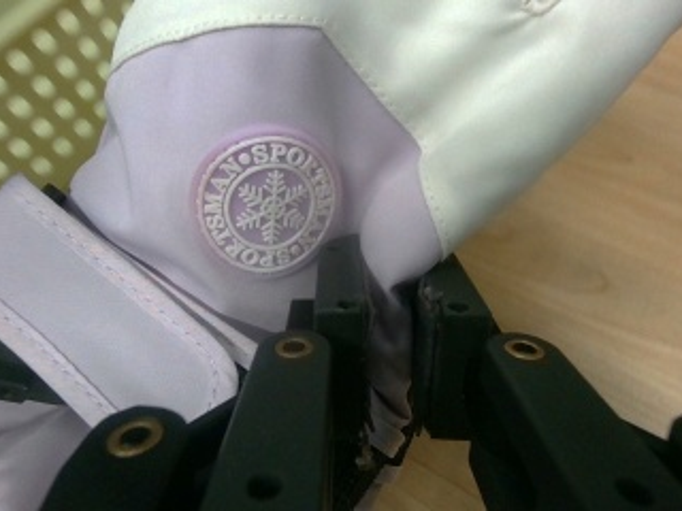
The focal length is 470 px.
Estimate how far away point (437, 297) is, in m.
0.084
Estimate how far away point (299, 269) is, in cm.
9.7
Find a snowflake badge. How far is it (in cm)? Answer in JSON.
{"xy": [265, 194], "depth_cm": 8.9}
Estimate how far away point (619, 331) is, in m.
0.180
